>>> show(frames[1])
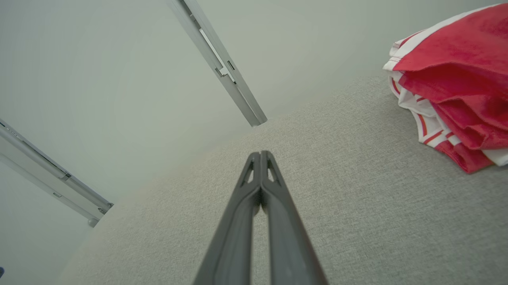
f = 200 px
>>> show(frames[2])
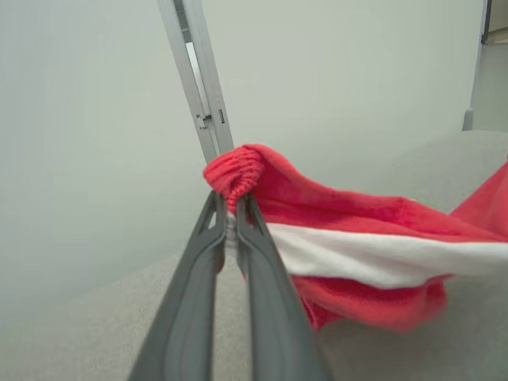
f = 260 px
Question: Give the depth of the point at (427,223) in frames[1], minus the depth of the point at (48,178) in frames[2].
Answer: -34.7 centimeters

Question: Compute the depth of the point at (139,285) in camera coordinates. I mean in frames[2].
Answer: 34.1 centimeters

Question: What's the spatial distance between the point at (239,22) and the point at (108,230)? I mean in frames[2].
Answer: 57.6 centimeters

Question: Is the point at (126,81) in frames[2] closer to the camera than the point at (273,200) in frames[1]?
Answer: no

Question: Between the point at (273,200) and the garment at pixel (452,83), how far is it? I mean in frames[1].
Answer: 21.0 centimeters

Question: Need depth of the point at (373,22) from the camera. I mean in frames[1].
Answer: 58.6 centimeters

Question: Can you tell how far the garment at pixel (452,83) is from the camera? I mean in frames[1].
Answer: 16.8 centimeters

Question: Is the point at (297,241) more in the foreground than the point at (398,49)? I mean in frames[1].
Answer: yes

